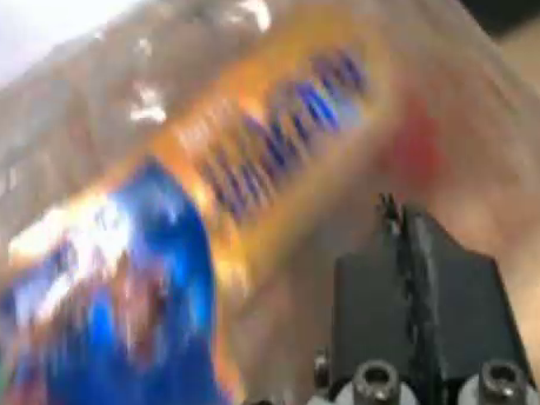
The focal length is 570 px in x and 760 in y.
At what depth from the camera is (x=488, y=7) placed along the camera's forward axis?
1.584ft

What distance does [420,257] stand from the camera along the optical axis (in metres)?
0.121

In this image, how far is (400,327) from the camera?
10.8 cm

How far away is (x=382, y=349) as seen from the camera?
0.340 feet

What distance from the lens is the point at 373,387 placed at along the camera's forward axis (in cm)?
8.9

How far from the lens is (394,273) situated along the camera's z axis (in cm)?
12.2

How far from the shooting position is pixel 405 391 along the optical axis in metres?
0.092

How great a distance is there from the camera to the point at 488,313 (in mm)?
106

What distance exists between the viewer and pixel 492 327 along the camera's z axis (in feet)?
0.337
